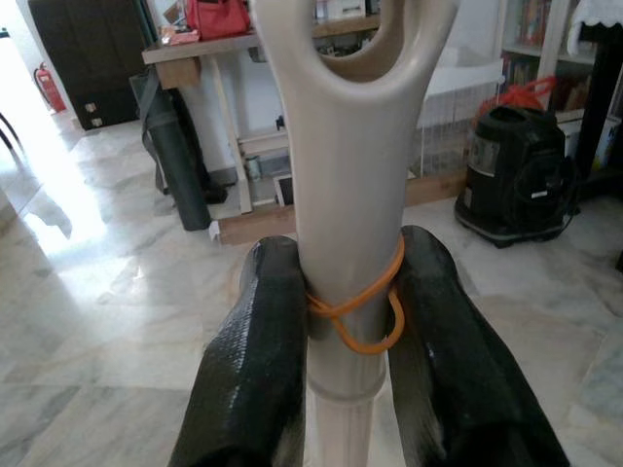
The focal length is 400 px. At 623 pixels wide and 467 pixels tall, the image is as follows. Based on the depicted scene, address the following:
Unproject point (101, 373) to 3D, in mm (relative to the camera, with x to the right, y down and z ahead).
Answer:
(-567, 378, 1051)

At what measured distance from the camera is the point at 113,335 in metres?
1.161

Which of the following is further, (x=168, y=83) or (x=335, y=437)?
(x=168, y=83)

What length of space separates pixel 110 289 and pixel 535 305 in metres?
1.315

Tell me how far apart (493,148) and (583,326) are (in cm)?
54.7

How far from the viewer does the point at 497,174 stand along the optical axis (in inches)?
47.05

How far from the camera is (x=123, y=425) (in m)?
0.922

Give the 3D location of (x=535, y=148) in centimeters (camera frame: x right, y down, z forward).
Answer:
(62.3, -23.3, 111.3)

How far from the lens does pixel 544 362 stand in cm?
92.4

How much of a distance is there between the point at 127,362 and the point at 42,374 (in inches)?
9.12

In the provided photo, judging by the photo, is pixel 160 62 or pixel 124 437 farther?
pixel 160 62

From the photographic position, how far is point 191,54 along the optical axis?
4.022 feet

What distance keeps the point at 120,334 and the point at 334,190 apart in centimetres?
127.4

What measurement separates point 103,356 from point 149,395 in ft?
0.725

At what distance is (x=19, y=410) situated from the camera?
0.991 meters

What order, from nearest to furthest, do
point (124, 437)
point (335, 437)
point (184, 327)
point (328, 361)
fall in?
point (328, 361) → point (335, 437) → point (124, 437) → point (184, 327)

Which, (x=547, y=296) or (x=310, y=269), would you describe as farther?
(x=547, y=296)

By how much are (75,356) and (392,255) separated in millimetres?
1290

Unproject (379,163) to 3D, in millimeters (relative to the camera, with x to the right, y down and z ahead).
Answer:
(10, -11, 64)

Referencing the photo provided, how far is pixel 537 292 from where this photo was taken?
1.093 meters

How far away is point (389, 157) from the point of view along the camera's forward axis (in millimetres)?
64

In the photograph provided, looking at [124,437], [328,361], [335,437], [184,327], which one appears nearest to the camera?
[328,361]

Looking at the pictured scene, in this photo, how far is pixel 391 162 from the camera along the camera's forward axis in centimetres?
6.5
